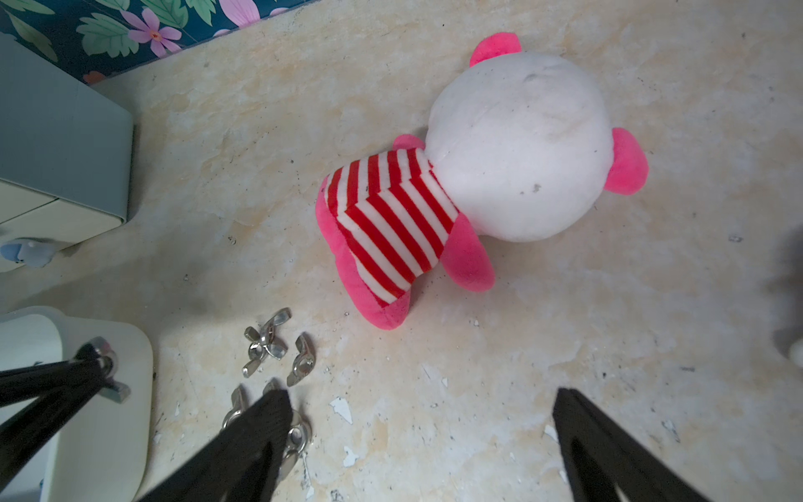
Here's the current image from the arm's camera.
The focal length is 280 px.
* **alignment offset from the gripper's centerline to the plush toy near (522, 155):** right 5.6 cm, up 6.2 cm
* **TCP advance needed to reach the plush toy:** 8.6 cm
